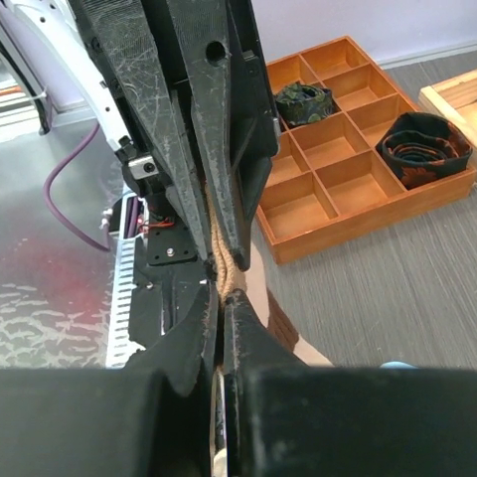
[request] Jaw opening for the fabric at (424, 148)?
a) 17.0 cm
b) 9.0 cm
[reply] b
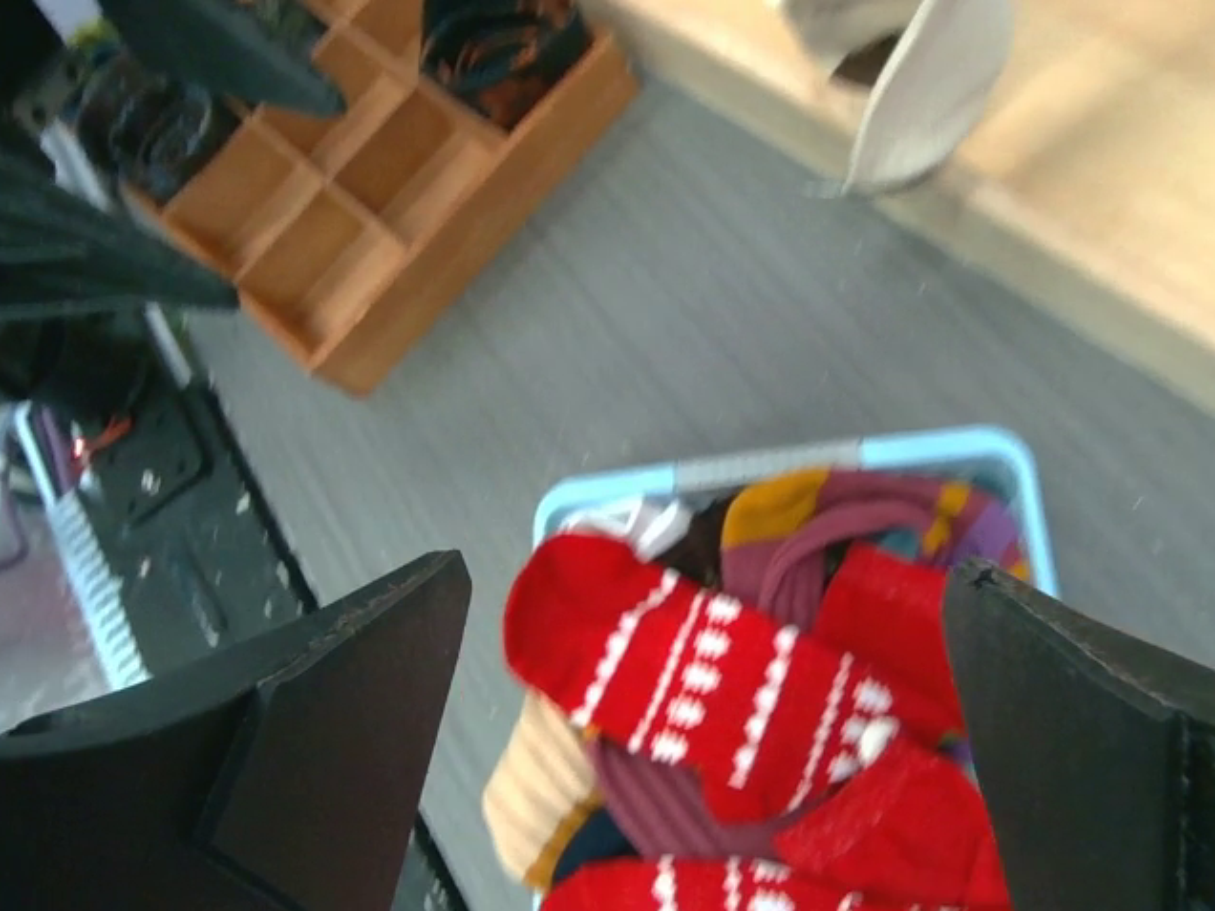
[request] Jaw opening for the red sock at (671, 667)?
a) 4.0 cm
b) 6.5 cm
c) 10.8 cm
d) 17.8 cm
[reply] b
